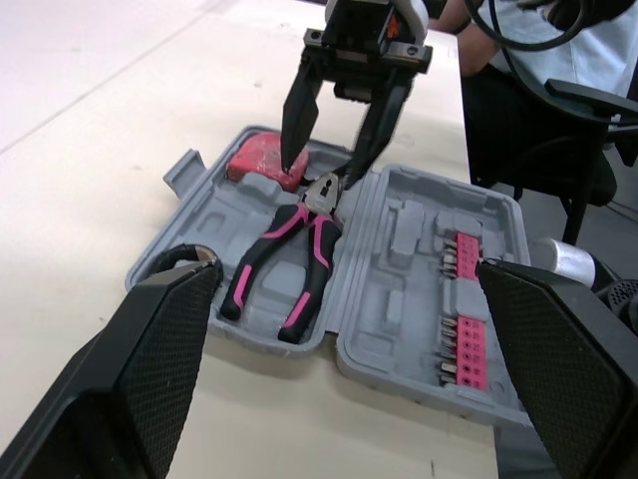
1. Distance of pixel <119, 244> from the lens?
It's 26.6 centimetres away.
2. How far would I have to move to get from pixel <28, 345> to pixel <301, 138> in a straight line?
approx 19.0 centimetres
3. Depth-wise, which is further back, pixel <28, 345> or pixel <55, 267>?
Pixel <55, 267> is farther.
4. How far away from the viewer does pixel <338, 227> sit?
The depth is 28.1 centimetres.
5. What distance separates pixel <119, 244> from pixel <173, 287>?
I get 21.8 centimetres.
